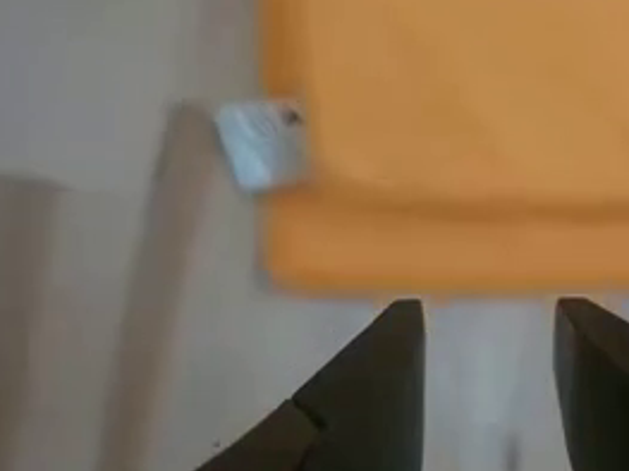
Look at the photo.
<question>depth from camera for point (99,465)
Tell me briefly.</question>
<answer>The estimated depth of point (99,465) from the camera is 177 mm.</answer>
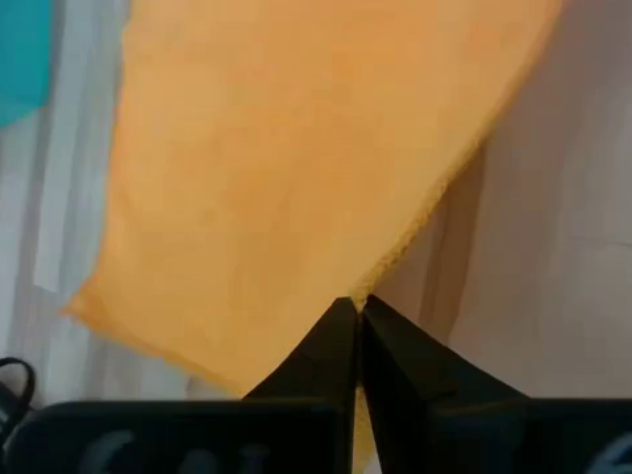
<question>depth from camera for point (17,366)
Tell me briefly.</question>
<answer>The estimated depth of point (17,366) from the camera is 386 mm.</answer>
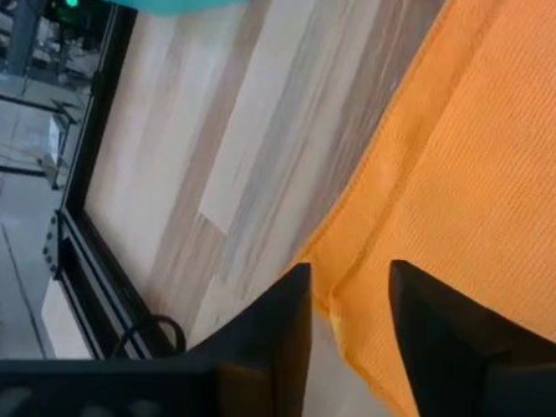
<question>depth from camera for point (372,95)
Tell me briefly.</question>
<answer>The estimated depth of point (372,95) from the camera is 206 mm.</answer>
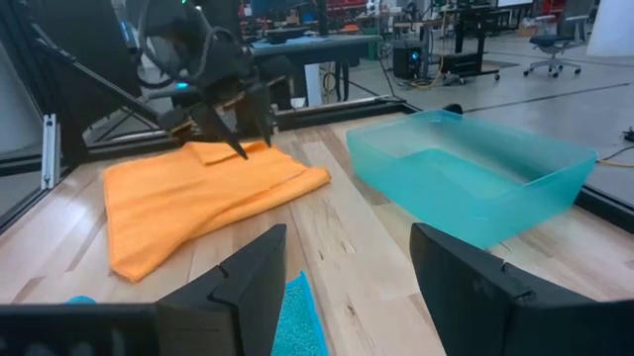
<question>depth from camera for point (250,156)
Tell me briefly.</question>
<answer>The estimated depth of point (250,156) from the camera is 552 mm.</answer>
